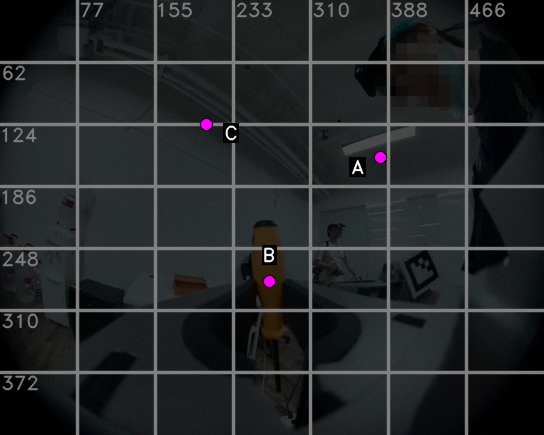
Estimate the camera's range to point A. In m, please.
2.39 meters

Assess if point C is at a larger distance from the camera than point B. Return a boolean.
true

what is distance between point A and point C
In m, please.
3.73 meters

